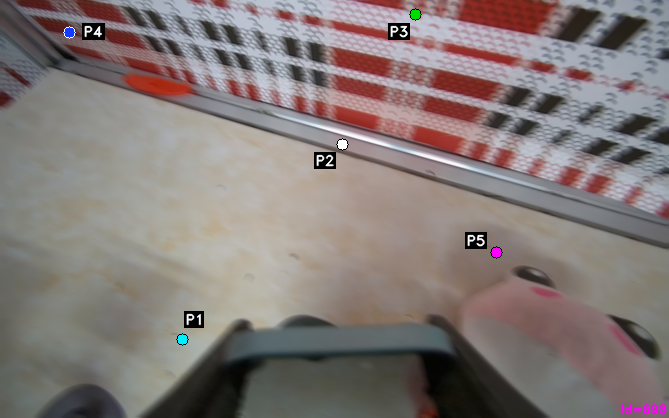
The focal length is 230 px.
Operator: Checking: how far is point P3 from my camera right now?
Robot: Estimated at 0.211 m.
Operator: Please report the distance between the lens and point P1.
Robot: I'd say 0.214 m.
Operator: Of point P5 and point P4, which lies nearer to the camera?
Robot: Point P5.
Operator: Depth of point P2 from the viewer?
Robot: 0.324 m, roughly.
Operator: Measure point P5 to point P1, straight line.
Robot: That's roughly 0.317 m.
